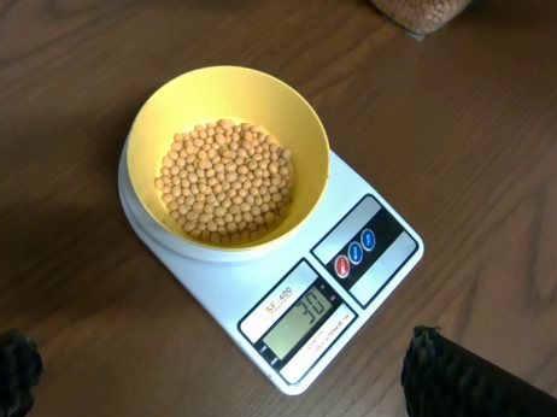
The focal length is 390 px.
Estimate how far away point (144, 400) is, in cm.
25.9
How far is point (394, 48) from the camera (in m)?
0.371
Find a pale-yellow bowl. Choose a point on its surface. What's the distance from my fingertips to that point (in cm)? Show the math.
Where the fingertips would meet: pixel (221, 356), depth ≈ 9.5 cm
Pale-yellow bowl: pixel (217, 92), depth ≈ 26.2 cm
Ahead = object depth − fingertip depth = 26.2 − 9.5 = 16.7 cm
Right of the fingertips ≈ -0.4 cm
Down from the fingertips ≈ -11.8 cm
Total distance = √(ahead² + right² + down²) = √(16.7² + (-0.4)² + (-11.8)²) = 20.5 cm
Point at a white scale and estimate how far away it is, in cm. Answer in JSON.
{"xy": [292, 295], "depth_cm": 26.9}
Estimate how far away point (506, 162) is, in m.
0.336
